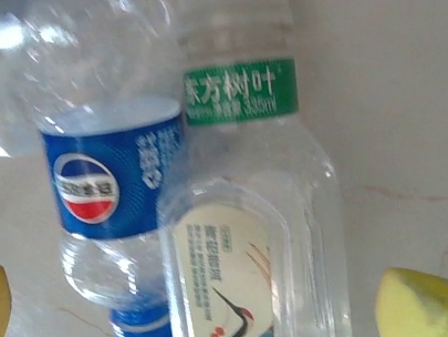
If someone blew on the blue cap at (143, 332) from the side facing away from the middle of the photo, which way would it drift in the image, right or left?
Answer:
Right
If arms enter from the left and right edges of the photo and the nearer arm always does the grasp, should the right arm take the blue cap at (143, 332)?
Answer:
No
